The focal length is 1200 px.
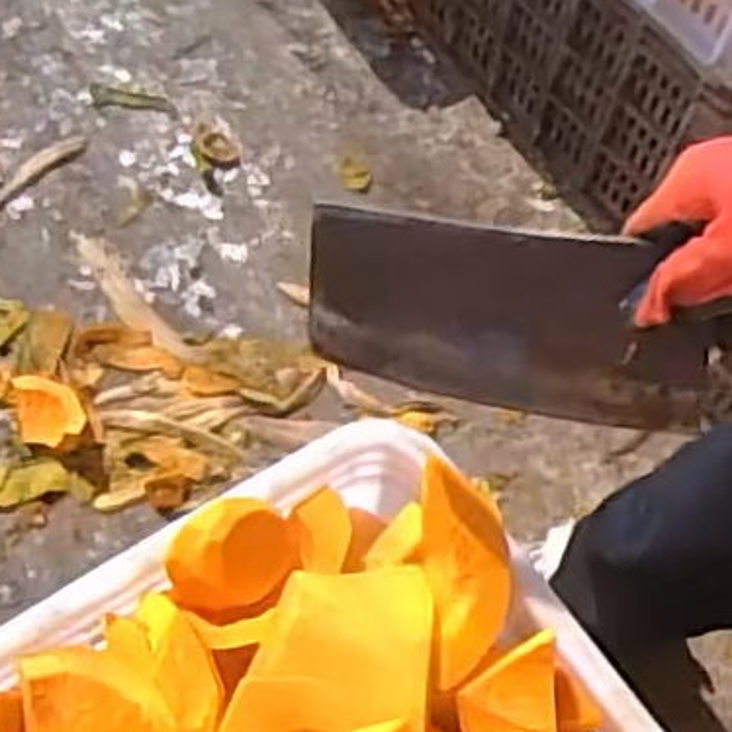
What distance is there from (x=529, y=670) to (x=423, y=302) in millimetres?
174

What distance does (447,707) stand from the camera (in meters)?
0.54

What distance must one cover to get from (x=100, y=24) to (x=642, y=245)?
107.8 cm

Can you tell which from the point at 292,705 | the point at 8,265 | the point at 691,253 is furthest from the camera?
the point at 8,265

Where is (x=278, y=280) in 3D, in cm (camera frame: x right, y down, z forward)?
(-9.2, -8.8, 127.9)

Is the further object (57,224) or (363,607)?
(57,224)

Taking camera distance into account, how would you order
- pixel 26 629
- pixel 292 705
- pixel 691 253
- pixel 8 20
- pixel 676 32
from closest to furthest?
pixel 691 253 → pixel 292 705 → pixel 26 629 → pixel 676 32 → pixel 8 20

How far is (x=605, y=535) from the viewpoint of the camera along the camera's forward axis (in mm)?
795

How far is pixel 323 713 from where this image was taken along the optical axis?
501mm

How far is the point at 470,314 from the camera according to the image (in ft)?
1.67

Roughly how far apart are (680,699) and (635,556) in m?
0.44

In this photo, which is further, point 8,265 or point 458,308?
point 8,265

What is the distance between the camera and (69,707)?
53.2 cm

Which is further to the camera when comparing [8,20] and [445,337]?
[8,20]

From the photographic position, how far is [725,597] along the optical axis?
73.3cm

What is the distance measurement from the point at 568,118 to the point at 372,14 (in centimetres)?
29.2

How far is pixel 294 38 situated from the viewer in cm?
142.6

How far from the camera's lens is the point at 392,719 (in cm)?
50.4

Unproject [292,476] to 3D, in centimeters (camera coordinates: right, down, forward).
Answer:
(-3.7, 5.6, 59.8)

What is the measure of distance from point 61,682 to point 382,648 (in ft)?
0.48

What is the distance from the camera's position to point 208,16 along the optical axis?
4.693ft

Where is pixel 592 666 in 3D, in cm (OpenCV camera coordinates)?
(10.7, 14.3, 56.4)

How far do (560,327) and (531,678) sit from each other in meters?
0.16
